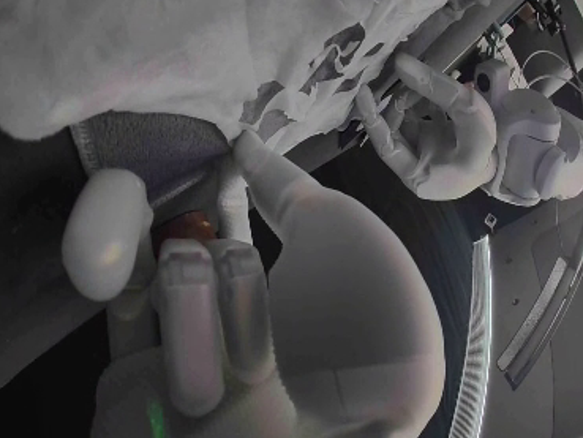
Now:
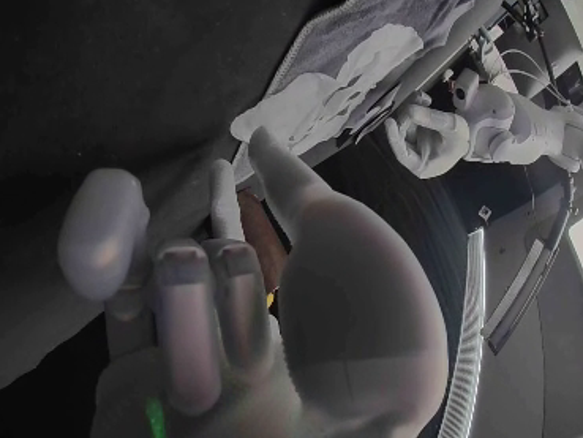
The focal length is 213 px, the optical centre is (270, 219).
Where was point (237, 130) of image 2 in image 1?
[24, 112]
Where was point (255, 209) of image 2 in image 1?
hidden
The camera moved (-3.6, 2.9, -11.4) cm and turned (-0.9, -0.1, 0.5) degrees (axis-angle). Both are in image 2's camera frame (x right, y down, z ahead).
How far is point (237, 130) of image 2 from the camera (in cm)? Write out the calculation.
Match in image 1: (24, 112)
Lens distortion: too large to triangulate
Estimated depth ≈ 14.1 cm
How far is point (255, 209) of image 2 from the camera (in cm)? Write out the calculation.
Match in image 1: hidden, so can't triangulate
Estimated depth ≈ 27.7 cm
